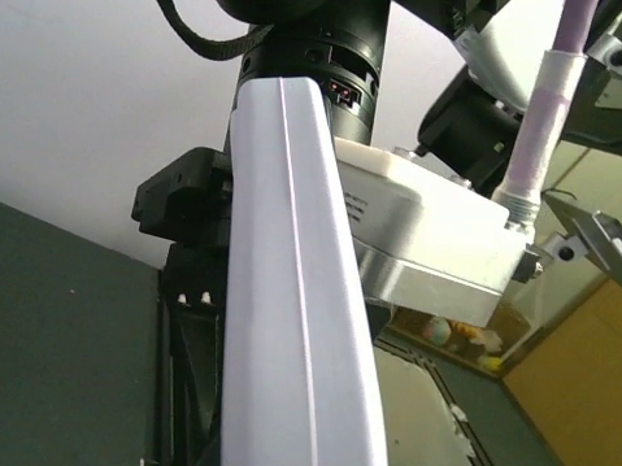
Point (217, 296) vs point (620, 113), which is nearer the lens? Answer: Point (217, 296).
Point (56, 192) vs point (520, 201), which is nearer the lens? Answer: Point (520, 201).
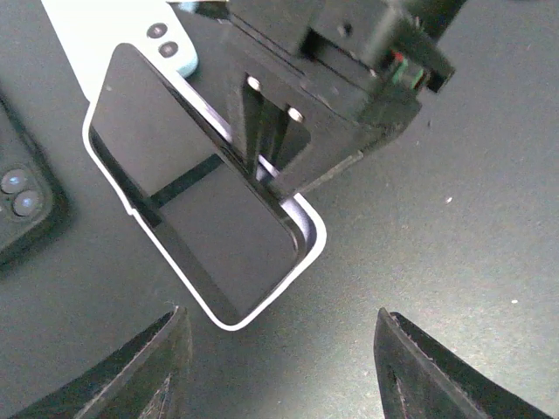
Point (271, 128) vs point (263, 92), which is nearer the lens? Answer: Point (263, 92).
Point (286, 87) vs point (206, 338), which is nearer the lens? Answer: Point (286, 87).
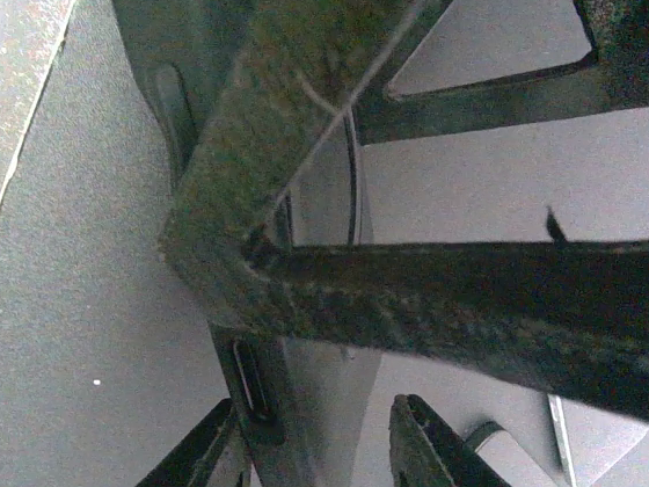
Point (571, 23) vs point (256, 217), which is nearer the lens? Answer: Point (256, 217).
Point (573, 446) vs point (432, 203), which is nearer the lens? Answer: Point (432, 203).
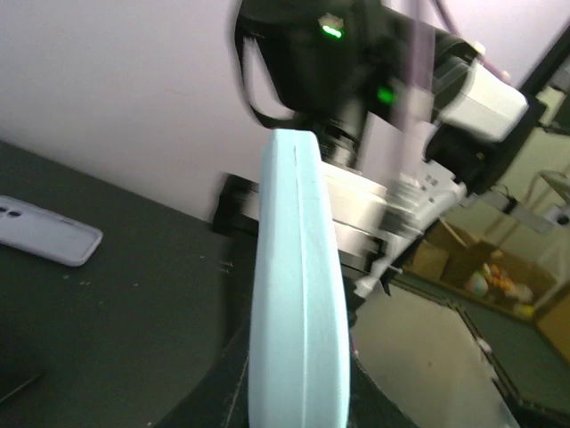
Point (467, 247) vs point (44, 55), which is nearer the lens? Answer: Point (44, 55).
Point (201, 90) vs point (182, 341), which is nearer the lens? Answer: Point (182, 341).
